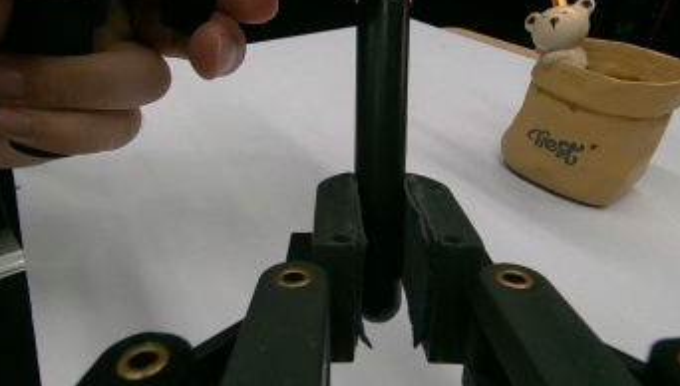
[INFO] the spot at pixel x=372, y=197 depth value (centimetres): 8.8
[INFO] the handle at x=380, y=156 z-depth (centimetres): 8.6
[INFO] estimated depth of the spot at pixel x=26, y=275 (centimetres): 19.8
